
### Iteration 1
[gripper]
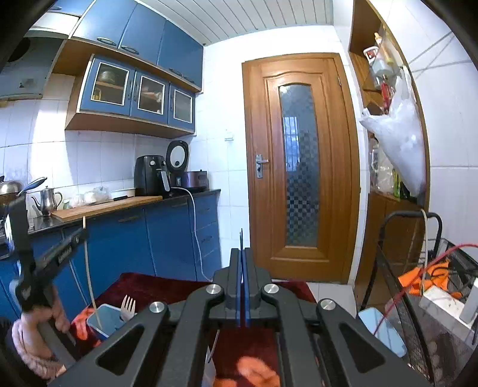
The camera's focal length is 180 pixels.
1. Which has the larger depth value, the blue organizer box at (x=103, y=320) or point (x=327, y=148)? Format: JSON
{"estimate": "point (x=327, y=148)"}
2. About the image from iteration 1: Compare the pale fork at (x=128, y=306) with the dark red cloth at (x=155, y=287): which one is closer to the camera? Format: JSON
{"estimate": "pale fork"}

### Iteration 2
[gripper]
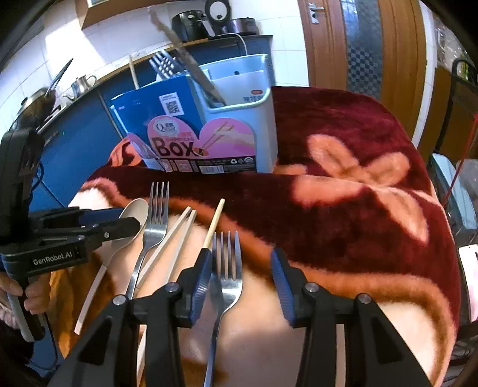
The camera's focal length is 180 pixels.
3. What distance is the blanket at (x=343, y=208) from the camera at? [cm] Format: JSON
{"estimate_cm": 13.3}

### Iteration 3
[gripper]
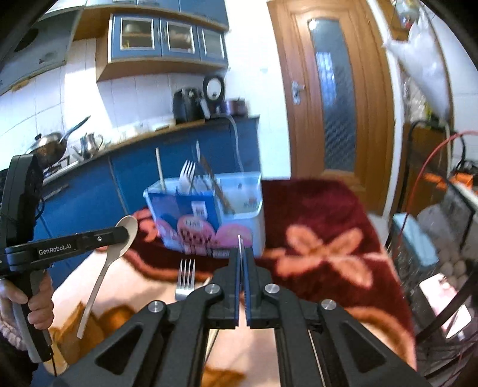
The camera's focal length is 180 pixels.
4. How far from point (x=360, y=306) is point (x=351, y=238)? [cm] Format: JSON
{"estimate_cm": 14.0}
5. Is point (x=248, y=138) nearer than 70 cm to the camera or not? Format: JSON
{"estimate": false}
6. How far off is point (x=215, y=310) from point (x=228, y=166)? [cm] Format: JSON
{"estimate_cm": 127.0}
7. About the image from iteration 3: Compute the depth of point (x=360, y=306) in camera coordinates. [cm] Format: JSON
{"estimate_cm": 15.7}
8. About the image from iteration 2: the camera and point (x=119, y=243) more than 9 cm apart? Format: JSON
{"estimate": true}

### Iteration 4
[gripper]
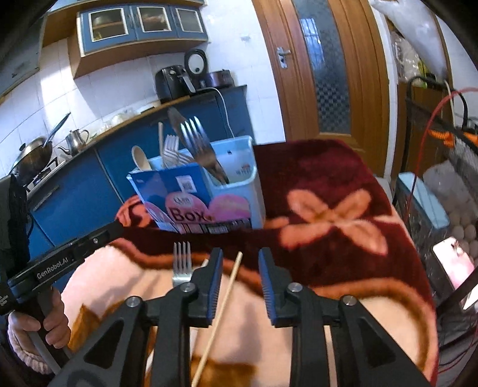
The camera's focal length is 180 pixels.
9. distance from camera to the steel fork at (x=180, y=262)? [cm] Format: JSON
{"estimate_cm": 21.6}
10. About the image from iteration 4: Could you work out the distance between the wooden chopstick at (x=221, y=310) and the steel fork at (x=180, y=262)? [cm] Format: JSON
{"estimate_cm": 8.3}
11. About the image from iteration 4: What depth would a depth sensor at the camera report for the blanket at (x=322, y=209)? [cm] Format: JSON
{"estimate_cm": 26.3}
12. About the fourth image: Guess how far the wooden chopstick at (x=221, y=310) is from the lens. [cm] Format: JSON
{"estimate_cm": 16.4}
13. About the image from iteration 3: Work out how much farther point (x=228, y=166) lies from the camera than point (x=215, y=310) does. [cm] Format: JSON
{"estimate_cm": 122.3}
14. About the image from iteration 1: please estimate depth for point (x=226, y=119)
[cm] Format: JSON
{"estimate_cm": 143.6}
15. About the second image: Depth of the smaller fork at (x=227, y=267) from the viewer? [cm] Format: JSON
{"estimate_cm": 12.3}
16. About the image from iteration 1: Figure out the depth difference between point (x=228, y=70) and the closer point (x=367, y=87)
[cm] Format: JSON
{"estimate_cm": 52.3}
